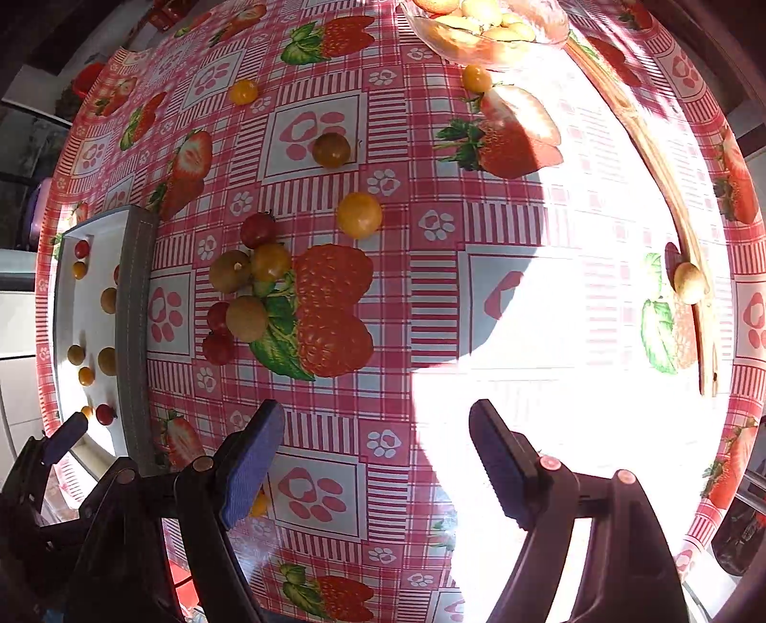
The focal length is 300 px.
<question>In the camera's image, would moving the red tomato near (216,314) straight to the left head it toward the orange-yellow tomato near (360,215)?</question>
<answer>No</answer>
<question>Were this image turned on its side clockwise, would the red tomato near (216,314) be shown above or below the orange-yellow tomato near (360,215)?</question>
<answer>Above</answer>
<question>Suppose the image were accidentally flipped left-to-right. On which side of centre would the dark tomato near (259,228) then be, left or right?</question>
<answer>Right</answer>
